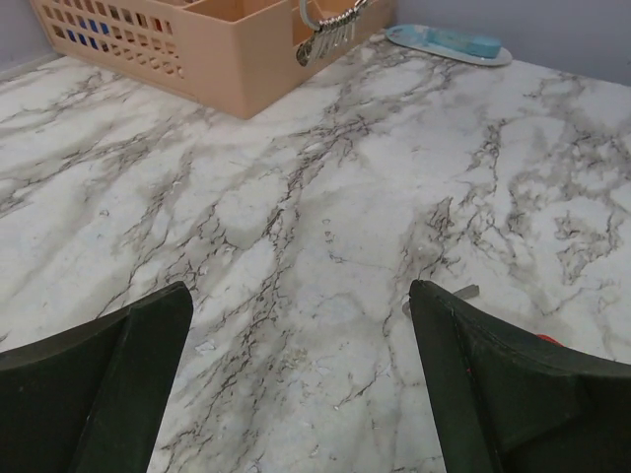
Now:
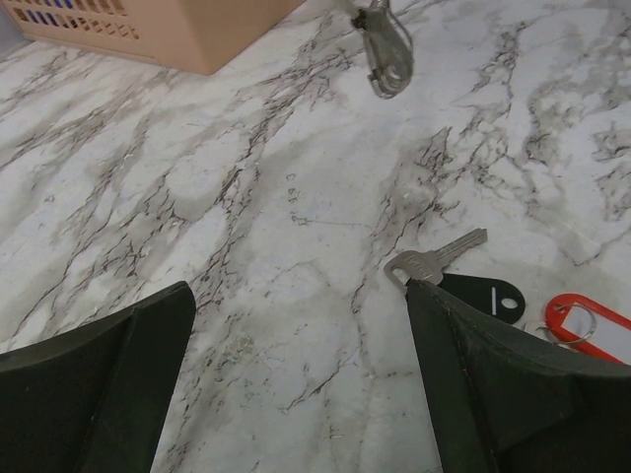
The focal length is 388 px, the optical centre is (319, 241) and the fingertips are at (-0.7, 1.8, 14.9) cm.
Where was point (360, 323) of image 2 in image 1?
[390, 344]
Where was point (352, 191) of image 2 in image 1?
[377, 240]
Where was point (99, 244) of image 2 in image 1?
[159, 260]
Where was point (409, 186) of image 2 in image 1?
[422, 241]
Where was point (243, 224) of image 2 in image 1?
[288, 256]
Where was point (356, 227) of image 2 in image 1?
[382, 270]
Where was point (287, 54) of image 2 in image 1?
[314, 113]
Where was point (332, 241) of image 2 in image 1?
[364, 279]
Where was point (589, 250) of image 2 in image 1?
[552, 304]
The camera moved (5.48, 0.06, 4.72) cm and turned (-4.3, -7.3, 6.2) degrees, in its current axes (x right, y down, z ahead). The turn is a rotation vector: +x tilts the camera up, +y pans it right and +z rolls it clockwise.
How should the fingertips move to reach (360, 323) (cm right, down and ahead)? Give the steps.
Same point in image 1: (390, 344)
Lens distortion: small
Without the rotation = (390, 344) rotated by (4.3, 7.3, -6.2) degrees = (450, 305)
Shift in x = 450 - 360 = 90 px
Pixels from centre = 450 - 319 = 131 px
Depth = (focal length × move right - pixels from centre × move ahead) / shift = (388 × 5.48 - 131 × 4.72) / 90 = (2126.24 - 618.32) / 90 = 1507.92 / 90 = 16.8 cm
Right of the camera = (x - centre x) × depth / focal length = (360 - 319) × 16.8 / 388 = 1.8 cm
Down from the camera = (y - centre y) × depth / focal length = (323 - 241) × 16.8 / 388 = 3.6 cm
Offset = (right, down, depth) - fingertips = (1.8, 3.6, 16.8) - (-0.7, 1.8, 14.9) = (2.5, 1.8, 1.9) cm
Between the fingers? no
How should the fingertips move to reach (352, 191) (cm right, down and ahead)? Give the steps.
Same point in image 1: (377, 240)
Lens distortion: small
Without the rotation = (377, 240) rotated by (4.3, 7.3, -6.2) degrees = (427, 201)
Shift in x = 427 - 352 = 75 px
Pixels from centre = 427 - 319 = 108 px
Depth = (focal length × move right - pixels from centre × move ahead) / shift = (388 × 5.48 - 108 × 4.72) / 75 = (2126.24 - 509.76) / 75 = 1616.48 / 75 = 21.6 cm
Right of the camera = (x - centre x) × depth / focal length = (352 - 319) × 21.6 / 388 = 1.8 cm
Down from the camera = (y - centre y) × depth / focal length = (191 - 241) × 21.6 / 388 = -2.8 cm
Offset = (right, down, depth) - fingertips = (1.8, -2.8, 21.6) - (-0.7, 1.8, 14.9) = (2.5, -4.6, 6.7) cm
Between the fingers? no
